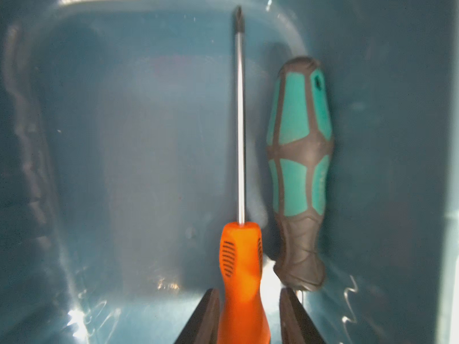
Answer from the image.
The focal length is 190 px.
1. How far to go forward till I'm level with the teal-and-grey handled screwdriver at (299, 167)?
About 1.6 cm
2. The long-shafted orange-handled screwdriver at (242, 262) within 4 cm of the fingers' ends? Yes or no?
Yes
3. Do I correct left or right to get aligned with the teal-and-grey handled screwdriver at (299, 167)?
Right
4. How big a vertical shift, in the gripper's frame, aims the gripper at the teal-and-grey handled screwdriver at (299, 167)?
Up by 5.6 cm
